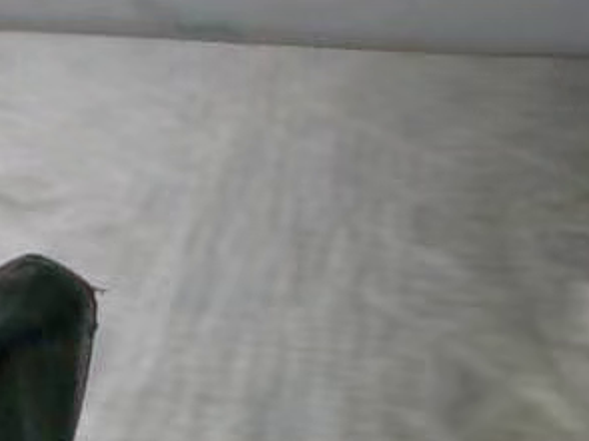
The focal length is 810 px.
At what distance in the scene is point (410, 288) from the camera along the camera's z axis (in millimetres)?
786

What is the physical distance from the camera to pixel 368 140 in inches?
41.69

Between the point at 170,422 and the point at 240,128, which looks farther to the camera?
the point at 240,128

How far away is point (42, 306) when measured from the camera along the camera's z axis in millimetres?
85

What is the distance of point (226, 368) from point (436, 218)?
1.082 feet

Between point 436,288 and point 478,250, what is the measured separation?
0.280 ft

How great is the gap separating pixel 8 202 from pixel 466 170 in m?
0.53

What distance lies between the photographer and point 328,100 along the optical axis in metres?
1.17

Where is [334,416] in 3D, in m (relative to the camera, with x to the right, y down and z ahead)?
(0.031, 0.155, 0.635)

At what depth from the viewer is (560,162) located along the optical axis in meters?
1.01

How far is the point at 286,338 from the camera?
0.71 metres

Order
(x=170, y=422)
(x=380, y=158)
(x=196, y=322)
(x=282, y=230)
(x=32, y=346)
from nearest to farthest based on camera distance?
(x=32, y=346) → (x=170, y=422) → (x=196, y=322) → (x=282, y=230) → (x=380, y=158)

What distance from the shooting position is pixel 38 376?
8.1 centimetres

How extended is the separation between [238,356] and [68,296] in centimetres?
60.9

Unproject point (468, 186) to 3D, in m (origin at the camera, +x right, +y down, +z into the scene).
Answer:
(0.204, -0.039, 0.960)

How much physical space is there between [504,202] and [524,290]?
0.17 m

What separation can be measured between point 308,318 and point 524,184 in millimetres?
368

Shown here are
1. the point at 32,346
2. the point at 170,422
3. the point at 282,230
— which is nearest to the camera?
the point at 32,346

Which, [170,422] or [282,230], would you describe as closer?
[170,422]

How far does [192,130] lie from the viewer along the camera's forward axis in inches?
42.12

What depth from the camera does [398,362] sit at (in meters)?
0.69

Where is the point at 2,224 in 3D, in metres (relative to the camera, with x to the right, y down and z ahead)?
(-0.310, 0.005, 0.867)

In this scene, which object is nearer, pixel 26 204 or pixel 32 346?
pixel 32 346
